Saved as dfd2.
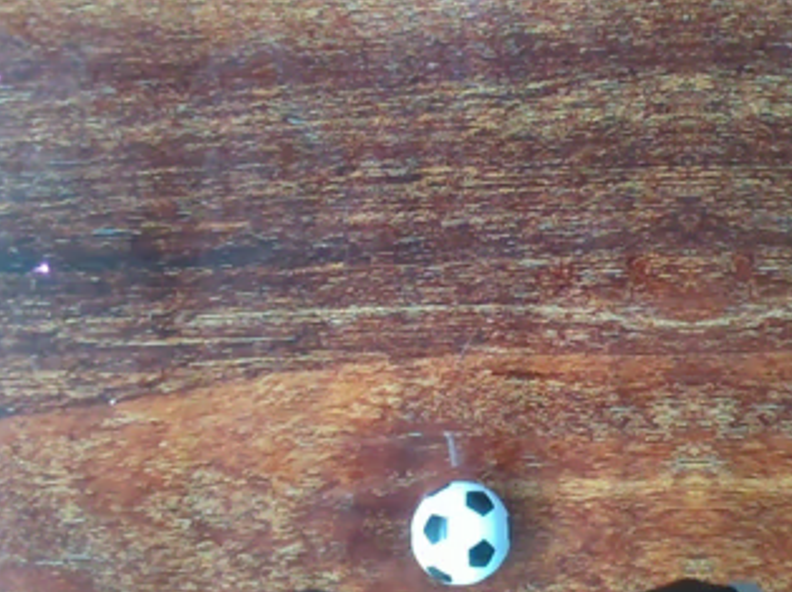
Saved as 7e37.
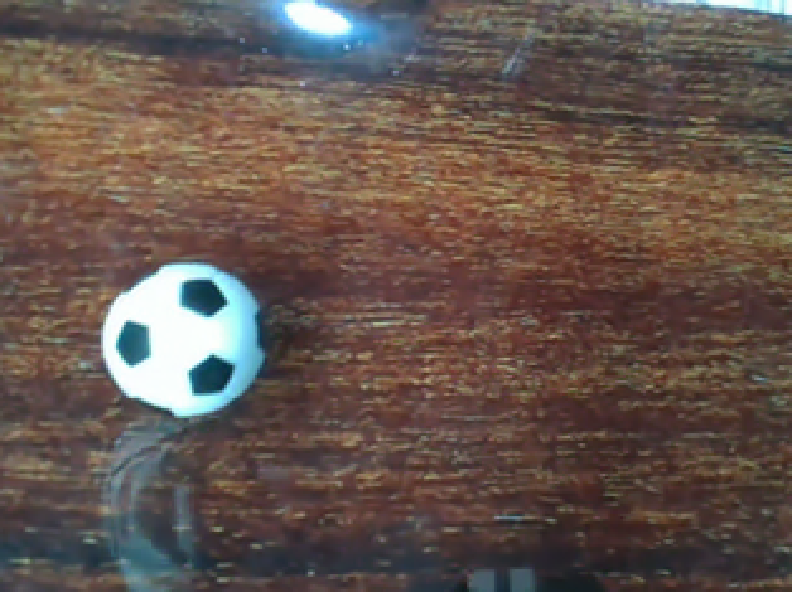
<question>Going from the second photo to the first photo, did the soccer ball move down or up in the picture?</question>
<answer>down</answer>
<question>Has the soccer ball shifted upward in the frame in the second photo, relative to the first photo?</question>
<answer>yes</answer>
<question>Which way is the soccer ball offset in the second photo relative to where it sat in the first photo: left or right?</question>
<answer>left</answer>
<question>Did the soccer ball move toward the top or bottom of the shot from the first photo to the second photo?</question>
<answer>top</answer>
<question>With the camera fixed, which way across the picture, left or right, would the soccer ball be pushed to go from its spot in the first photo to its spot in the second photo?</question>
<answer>left</answer>
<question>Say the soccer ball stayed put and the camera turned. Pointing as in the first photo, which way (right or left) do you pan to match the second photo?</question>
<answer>right</answer>
